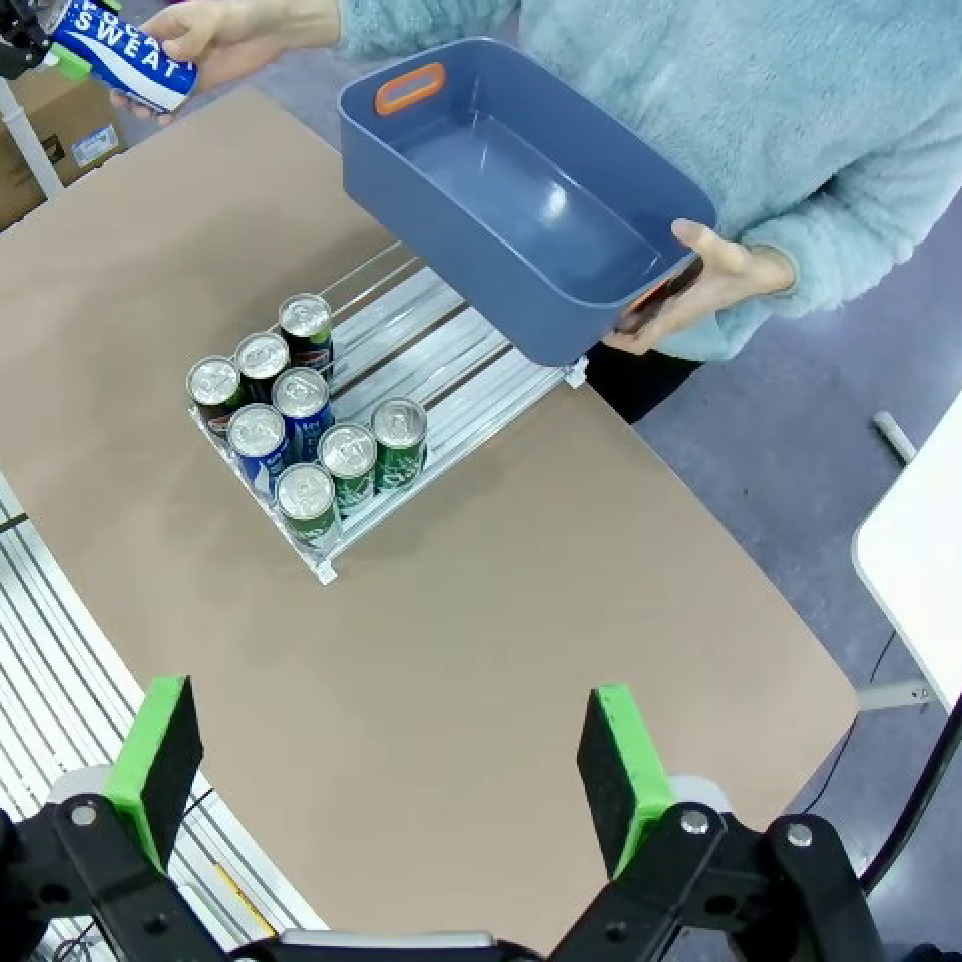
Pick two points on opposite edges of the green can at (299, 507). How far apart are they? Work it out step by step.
Actual span ≈ 4.6 cm
Opposite edges: (279, 511), (333, 502)
Apparent span = √((333 − 279)² + (511 − 502)²) = 55 px
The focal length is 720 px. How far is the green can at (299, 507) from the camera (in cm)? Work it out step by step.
Distance = focal length × actual span / apparent span = 720 × 4.6 / 55 = 60.2 cm
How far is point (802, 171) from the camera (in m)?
0.515
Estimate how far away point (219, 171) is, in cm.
90.7
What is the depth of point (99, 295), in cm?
84.7
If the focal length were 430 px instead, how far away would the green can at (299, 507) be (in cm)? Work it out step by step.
Distance = focal length × actual span / apparent span = 430 × 4.6 / 55 = 36.0 cm
